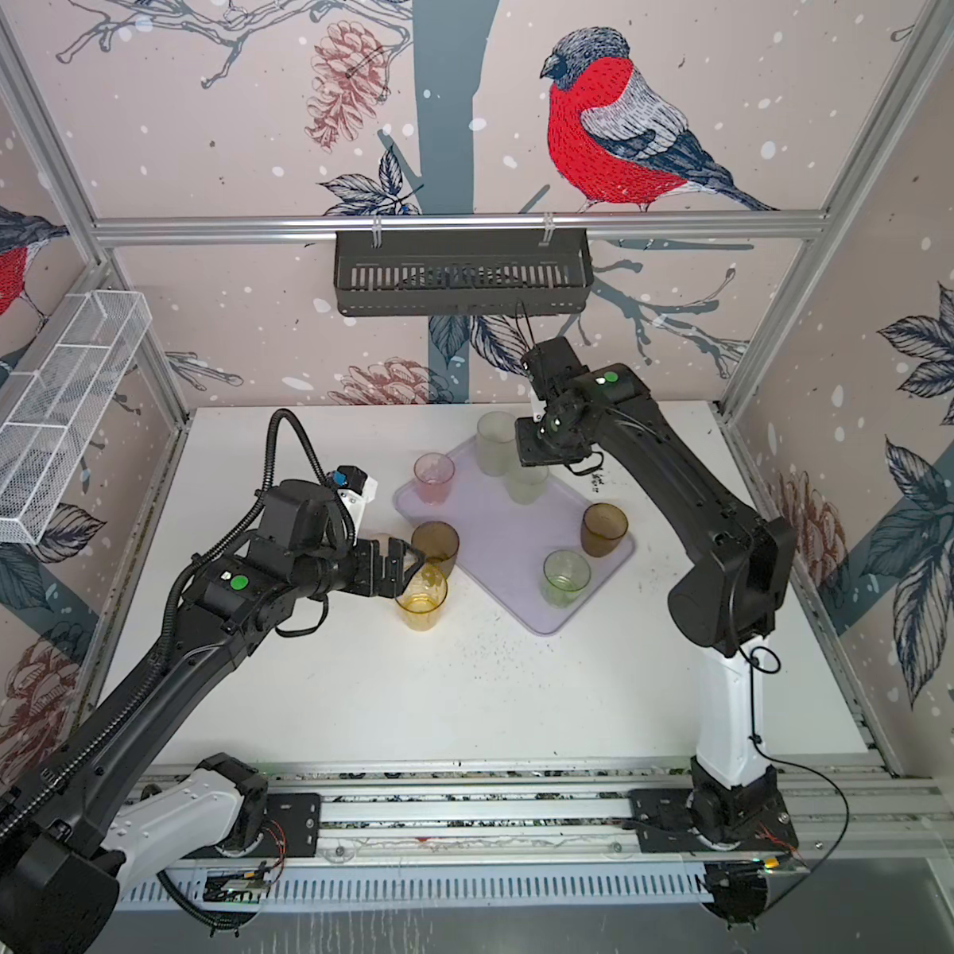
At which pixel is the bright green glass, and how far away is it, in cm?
(565, 576), 96.3 cm
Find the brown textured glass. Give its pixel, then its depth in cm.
(604, 525), 99.6 cm
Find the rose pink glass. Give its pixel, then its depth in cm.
(432, 472), 108.2 cm
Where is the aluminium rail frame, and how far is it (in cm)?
(843, 808), 69.2 cm
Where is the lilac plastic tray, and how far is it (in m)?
(503, 536), 1.005 m
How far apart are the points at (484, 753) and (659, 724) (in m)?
0.259
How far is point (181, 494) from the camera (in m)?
1.097
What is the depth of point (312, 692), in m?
0.871
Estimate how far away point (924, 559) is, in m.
0.772
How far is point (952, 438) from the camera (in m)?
0.720
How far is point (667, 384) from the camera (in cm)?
121.6
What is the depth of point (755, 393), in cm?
119.0
